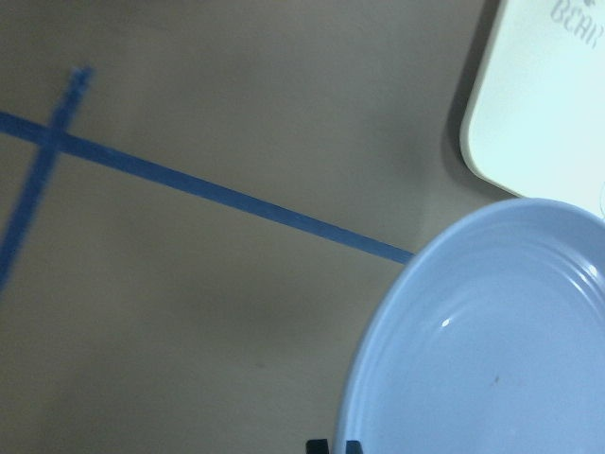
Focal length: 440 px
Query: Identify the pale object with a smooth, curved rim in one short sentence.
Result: It looks like a light blue bowl or similar round dish.
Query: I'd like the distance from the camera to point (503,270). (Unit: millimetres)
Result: 202 millimeters
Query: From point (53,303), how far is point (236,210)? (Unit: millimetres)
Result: 103 millimeters
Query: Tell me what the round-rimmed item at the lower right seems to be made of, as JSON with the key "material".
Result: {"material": "plastic"}
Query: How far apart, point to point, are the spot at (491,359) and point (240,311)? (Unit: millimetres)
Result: 135 millimeters
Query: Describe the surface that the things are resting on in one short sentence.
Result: It is a flat, brownish-grey surface marked with crossing blue lines.
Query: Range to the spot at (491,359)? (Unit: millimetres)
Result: 198 millimeters
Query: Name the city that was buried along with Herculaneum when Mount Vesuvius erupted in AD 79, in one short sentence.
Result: The city was Pompeii.
